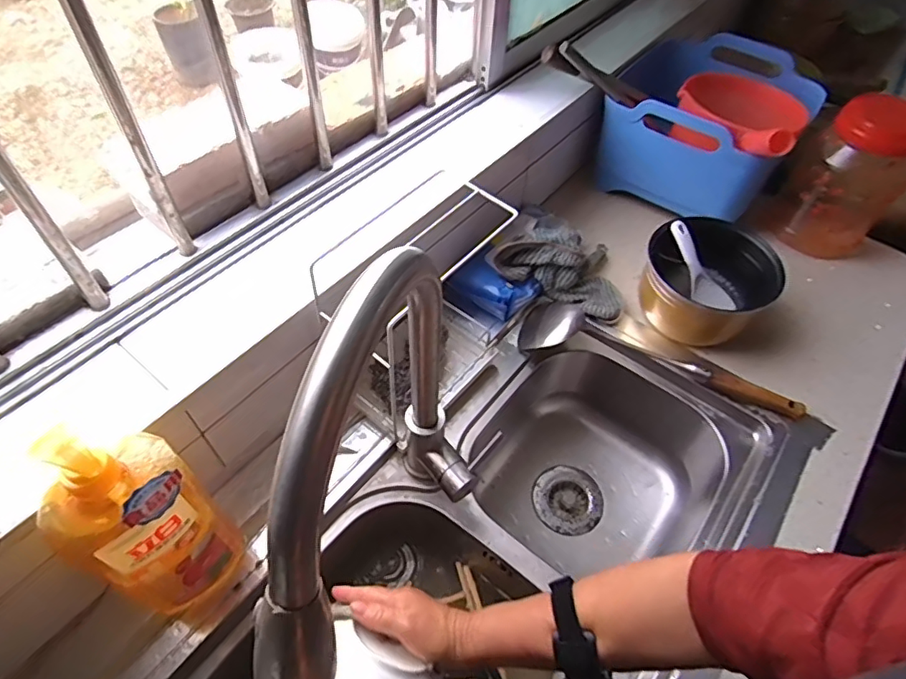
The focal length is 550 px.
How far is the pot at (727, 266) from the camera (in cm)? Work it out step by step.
Endpoints: (638, 283), (785, 283)
Actual size ≈ 21.1 cm
Size in the image = 785 − 638 = 147 px
Distance from the camera = focal length × actual size / size in the image = 550 × 21.1 / 147 = 78.9 cm
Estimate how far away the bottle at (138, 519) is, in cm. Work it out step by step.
Endpoints: (54, 427), (199, 603)
Actual size ≈ 20.6 cm
Size in the image = √((199 − 54)² + (603 − 427)²) = 228 px
Distance from the camera = focal length × actual size / size in the image = 550 × 20.6 / 228 = 49.7 cm
